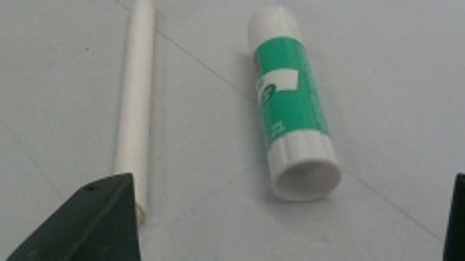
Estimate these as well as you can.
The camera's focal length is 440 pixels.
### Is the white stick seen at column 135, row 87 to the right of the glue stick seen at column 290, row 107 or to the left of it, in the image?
left

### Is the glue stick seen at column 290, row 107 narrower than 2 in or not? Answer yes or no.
yes

